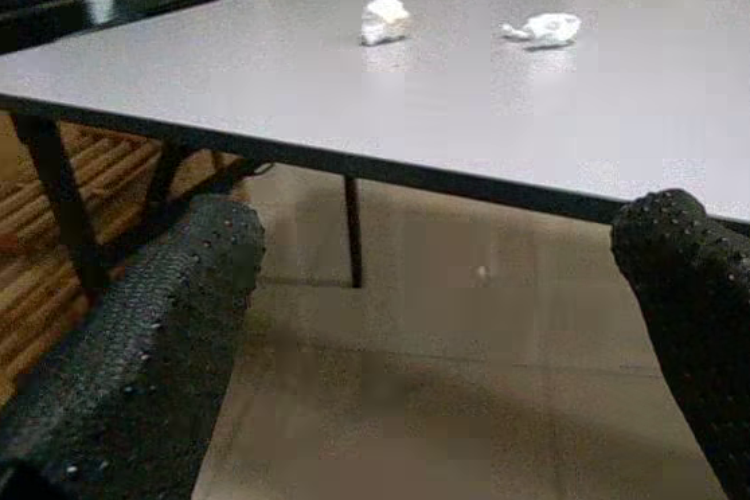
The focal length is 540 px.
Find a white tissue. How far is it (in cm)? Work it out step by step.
Pixel: (385, 15)
Edges: (362, 19), (410, 19)
Span in pixels = 410 - 362 = 48 px
Real span ~ 4.9 cm
Depth = focal length * real span / span in pixels = 540 * 4.9 / 48 = 55.1 cm
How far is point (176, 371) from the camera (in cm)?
6.7
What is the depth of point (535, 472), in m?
0.840
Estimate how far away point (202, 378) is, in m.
0.074
